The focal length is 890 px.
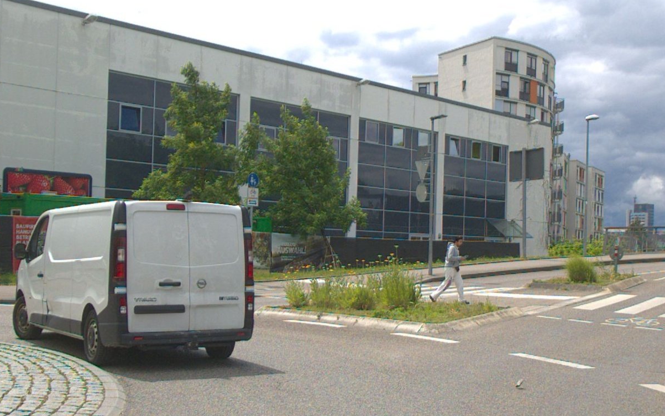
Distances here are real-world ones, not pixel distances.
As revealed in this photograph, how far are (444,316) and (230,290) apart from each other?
6.93 meters

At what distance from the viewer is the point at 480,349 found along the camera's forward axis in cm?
1295

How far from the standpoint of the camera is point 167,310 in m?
10.2

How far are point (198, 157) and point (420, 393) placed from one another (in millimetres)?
24064

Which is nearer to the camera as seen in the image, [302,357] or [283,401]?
[283,401]

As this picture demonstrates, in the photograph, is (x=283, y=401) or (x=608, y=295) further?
(x=608, y=295)

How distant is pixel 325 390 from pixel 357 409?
3.57ft

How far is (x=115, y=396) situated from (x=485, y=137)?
52.0m

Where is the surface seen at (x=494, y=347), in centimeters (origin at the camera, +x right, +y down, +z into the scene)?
(240, 197, 1319)

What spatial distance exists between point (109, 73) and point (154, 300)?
29487 mm

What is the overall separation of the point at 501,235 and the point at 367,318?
1704 inches

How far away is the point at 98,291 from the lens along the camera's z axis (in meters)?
10.6

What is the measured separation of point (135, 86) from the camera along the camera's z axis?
128 feet

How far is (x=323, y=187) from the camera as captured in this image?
38.0m

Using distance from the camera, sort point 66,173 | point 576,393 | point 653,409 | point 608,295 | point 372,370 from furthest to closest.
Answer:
point 66,173, point 608,295, point 372,370, point 576,393, point 653,409

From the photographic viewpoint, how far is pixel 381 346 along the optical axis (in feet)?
43.6

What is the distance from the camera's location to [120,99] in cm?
3845

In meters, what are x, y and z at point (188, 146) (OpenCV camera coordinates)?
(-5.10, -2.05, 31.70)

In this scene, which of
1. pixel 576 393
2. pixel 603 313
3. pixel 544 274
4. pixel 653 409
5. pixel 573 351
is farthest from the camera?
pixel 544 274

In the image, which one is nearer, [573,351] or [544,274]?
[573,351]

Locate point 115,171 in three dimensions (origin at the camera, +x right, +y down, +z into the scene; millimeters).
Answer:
(-9301, -1467, 38254)

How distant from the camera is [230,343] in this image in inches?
414

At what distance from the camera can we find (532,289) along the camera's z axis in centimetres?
2449
